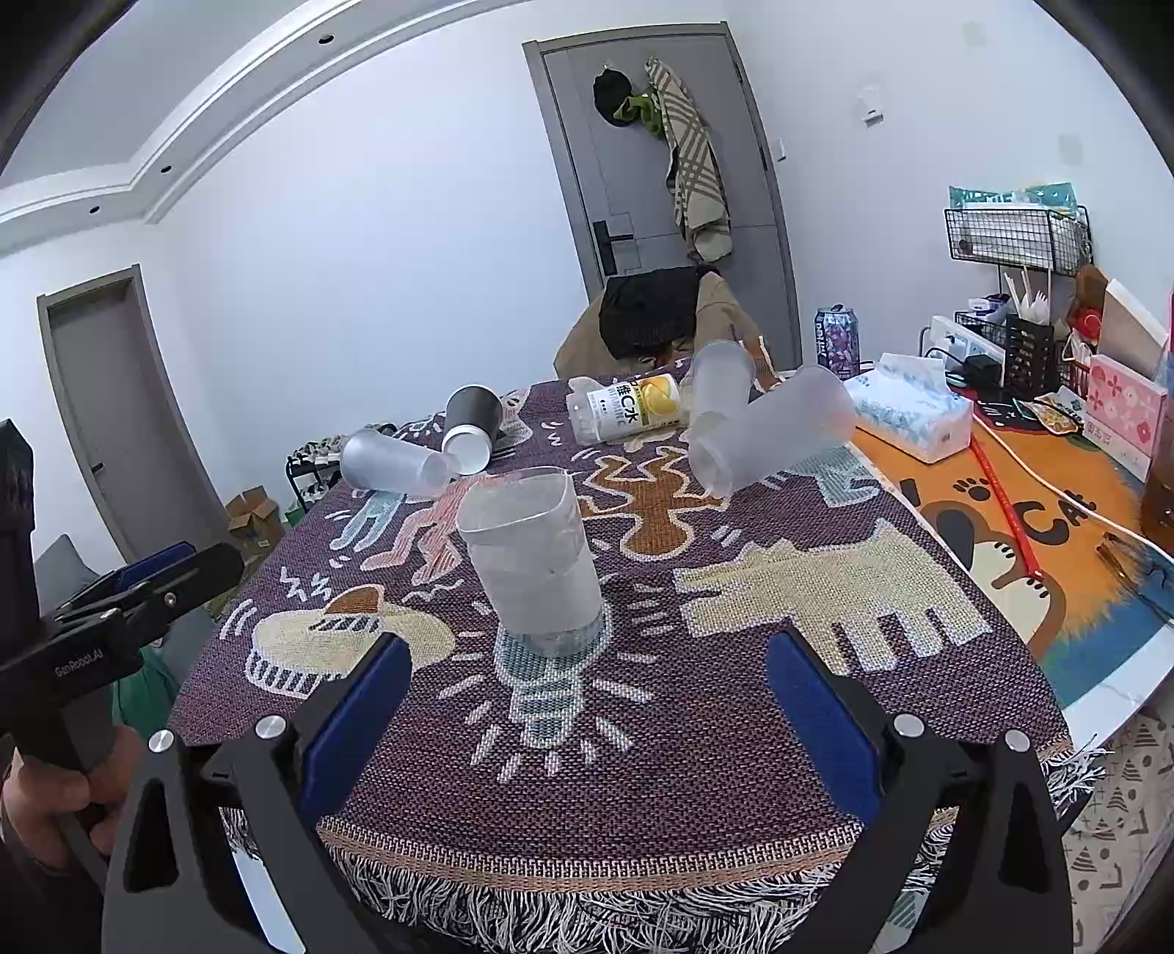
In the photo, the dark paper cup appears, relative to the tissue box located at column 907, row 402, more to the left.
Left/right direction to push the tissue box located at column 907, row 402 to the bottle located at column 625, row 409: left.
toward the dark paper cup, the camera-relative depth direction for the tissue box located at column 907, row 402: farther
